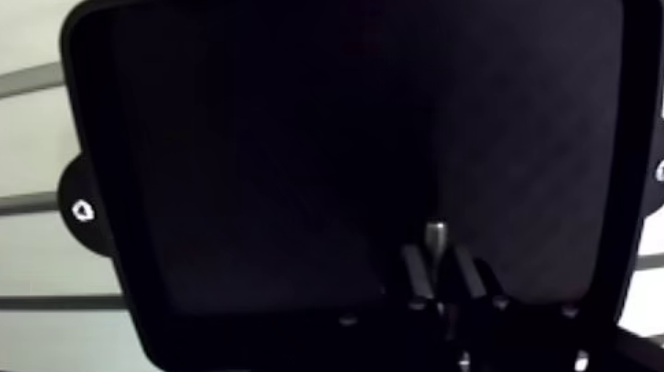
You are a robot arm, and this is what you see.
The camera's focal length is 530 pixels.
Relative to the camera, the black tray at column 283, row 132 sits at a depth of 17.1 centimetres.
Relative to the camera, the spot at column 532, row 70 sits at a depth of 16.5 centimetres.
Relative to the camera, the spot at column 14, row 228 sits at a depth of 19.7 centimetres.
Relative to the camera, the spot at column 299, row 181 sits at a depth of 18.0 centimetres.
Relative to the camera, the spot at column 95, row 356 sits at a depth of 22.4 centimetres.
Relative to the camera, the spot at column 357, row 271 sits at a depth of 19.7 centimetres.
